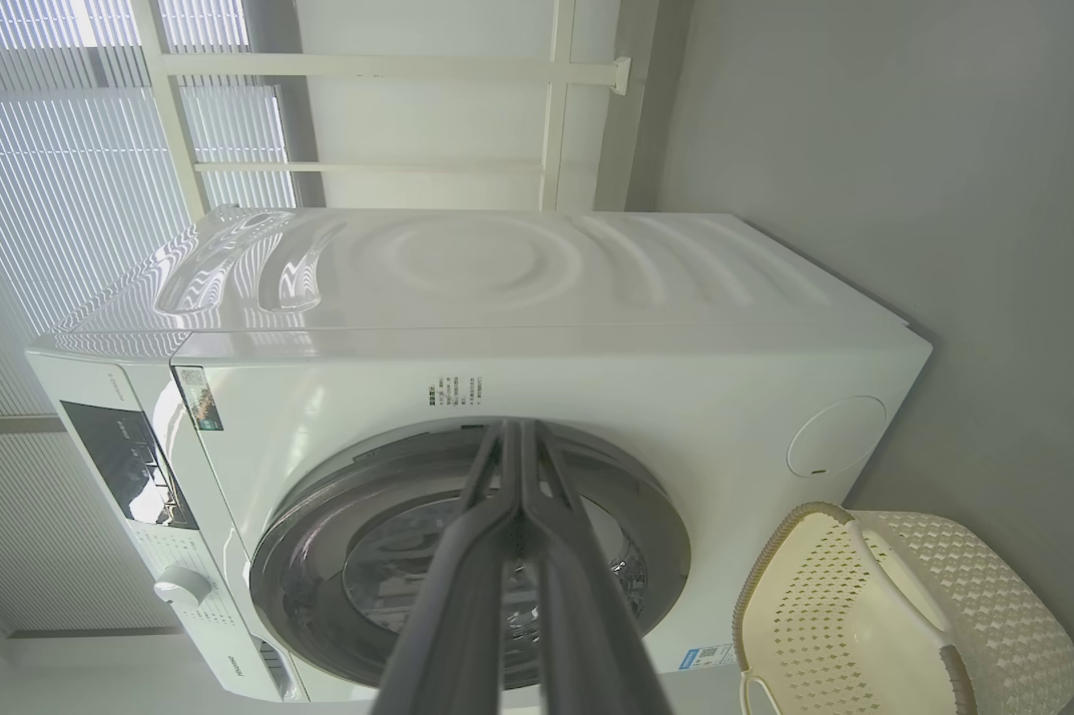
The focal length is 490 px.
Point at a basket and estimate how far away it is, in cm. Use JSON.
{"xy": [843, 648], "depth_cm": 59.5}
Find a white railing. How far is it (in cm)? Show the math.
Position in the image: (558, 72)
Edge pixels: (156, 107), (565, 107)
Span in pixels = 565 - 156 = 409 px
Real span ≈ 92.2 cm
Depth = focal length · real span / span in pixels = 490 · 92.2 / 409 = 110.5 cm
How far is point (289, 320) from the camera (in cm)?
45.2
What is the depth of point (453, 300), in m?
0.50
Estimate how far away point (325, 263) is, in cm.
56.8
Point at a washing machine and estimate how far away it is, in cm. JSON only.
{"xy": [282, 378], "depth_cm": 40.9}
